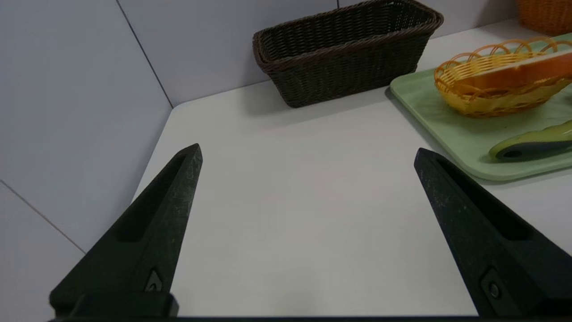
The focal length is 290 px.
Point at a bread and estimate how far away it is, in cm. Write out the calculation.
Position in the image: (525, 72)
Edges: (511, 63), (516, 87)
Span in the image = √((516 − 511)² + (87 − 63)²) = 25 px
Actual span ≈ 2.6 cm
Distance from the camera = focal length × actual span ÷ span in the image = 290 × 2.6 ÷ 25 = 30.2 cm
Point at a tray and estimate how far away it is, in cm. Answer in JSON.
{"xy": [467, 135], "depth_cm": 35.9}
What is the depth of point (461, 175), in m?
0.096
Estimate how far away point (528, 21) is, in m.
0.553
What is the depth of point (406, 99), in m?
0.449
